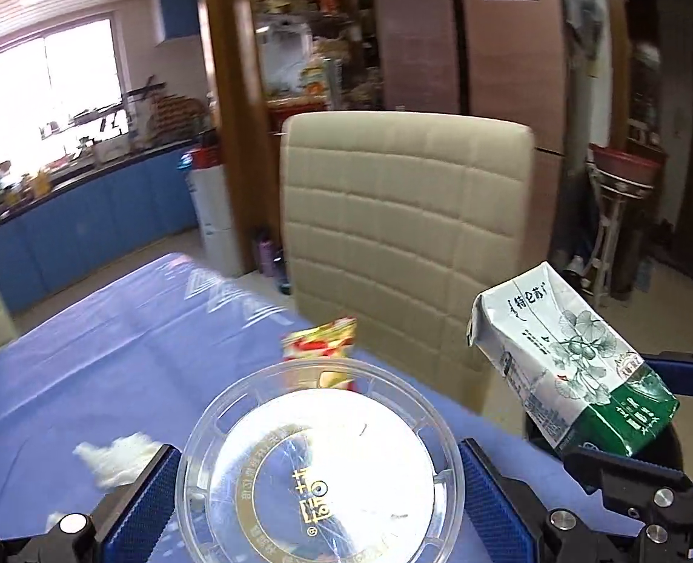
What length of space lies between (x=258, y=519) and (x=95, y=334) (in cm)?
42.2

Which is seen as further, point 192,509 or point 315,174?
point 315,174

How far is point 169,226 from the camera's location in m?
2.948

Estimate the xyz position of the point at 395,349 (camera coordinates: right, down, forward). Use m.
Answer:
(0.079, 0.107, 0.584)

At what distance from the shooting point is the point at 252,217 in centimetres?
208.0

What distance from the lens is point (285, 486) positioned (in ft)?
0.347

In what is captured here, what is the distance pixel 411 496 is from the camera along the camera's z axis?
10.2cm

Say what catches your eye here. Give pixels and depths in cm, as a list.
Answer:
- carton [570, 357]: 13.8 cm
- cream chair [403, 236]: 50.2 cm

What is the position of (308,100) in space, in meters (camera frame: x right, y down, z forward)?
(-0.169, -0.897, 1.669)

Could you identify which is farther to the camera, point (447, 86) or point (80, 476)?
point (447, 86)

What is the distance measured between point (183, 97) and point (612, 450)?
12.440 ft

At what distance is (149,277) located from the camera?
0.524m

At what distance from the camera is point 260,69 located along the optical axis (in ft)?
5.122

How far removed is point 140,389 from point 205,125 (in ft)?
11.619

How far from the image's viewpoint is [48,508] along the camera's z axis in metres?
0.186

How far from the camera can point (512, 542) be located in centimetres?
6.5

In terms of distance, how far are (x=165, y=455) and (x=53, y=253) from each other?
3.084m
